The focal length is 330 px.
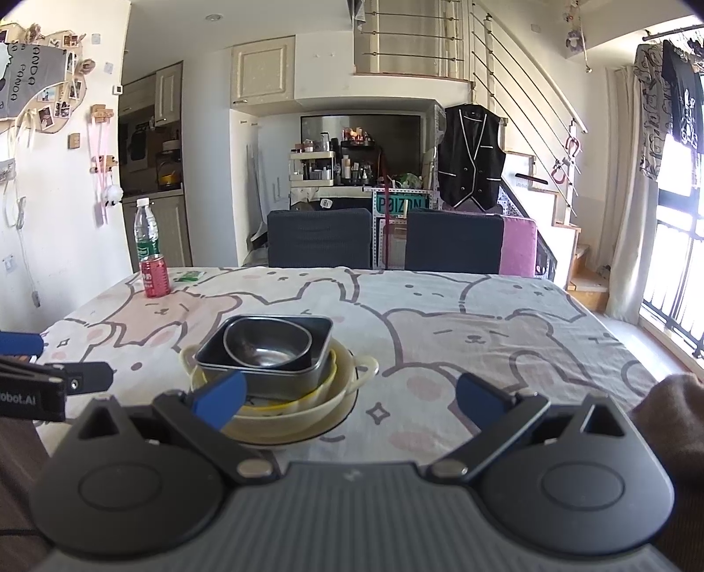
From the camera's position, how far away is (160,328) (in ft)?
1.765

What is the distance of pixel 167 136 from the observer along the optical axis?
7.361 feet

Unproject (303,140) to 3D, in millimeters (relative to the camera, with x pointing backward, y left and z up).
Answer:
(-2405, 386, 1277)

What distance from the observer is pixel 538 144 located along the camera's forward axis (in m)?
1.858

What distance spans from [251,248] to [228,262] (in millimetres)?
265

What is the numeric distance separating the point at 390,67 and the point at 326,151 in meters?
0.845

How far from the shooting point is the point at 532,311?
60.1 cm

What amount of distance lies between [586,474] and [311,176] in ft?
7.918

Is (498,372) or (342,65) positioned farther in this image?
(342,65)

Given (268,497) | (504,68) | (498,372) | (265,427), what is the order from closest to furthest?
1. (268,497)
2. (265,427)
3. (498,372)
4. (504,68)

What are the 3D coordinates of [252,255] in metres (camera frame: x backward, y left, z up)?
(-2.603, 0.819, 0.356)

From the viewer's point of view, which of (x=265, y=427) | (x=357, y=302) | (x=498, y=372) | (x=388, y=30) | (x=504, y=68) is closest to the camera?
(x=265, y=427)

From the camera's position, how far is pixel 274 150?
252.0 centimetres

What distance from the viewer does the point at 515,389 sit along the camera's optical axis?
0.386 meters

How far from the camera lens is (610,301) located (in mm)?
2147

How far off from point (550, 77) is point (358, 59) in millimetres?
1384

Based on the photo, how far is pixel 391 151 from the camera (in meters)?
2.419

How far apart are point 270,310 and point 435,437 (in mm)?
406

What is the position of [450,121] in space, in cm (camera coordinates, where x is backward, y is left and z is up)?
(-183.8, -64.1, 115.3)

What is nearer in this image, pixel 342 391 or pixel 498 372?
pixel 342 391

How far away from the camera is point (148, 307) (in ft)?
2.037

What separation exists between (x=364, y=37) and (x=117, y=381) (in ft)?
7.664

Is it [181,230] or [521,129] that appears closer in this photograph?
[521,129]
